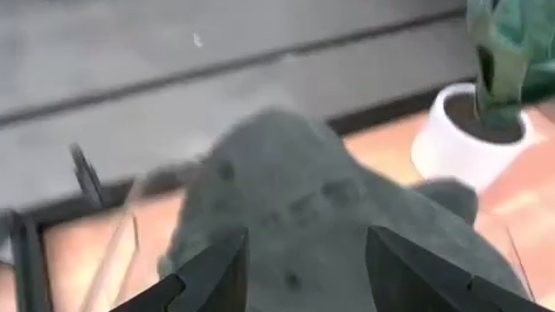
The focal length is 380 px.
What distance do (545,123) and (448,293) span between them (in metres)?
0.56

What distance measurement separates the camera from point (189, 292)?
0.07m

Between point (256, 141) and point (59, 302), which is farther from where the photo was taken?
point (59, 302)

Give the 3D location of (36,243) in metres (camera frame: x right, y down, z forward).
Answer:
(-0.205, 0.074, 0.307)

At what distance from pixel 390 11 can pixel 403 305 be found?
9.692ft

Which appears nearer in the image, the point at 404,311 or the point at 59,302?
the point at 404,311

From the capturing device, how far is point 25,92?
5.661ft

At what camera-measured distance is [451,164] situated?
0.39 metres

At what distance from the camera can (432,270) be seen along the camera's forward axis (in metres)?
0.07

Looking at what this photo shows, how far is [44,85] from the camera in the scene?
1.77 meters

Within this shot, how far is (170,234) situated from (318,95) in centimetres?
170.7

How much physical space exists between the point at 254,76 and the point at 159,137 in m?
0.64

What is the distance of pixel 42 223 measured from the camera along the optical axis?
0.33 metres

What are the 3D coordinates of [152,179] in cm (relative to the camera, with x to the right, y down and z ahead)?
(-12.8, 2.4, 38.1)

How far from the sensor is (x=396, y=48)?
240.9 cm

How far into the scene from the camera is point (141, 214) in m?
0.36

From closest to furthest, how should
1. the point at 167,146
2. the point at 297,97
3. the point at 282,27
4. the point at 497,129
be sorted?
1. the point at 497,129
2. the point at 167,146
3. the point at 297,97
4. the point at 282,27

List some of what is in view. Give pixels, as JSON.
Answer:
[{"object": "hat", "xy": [318, 199]}]
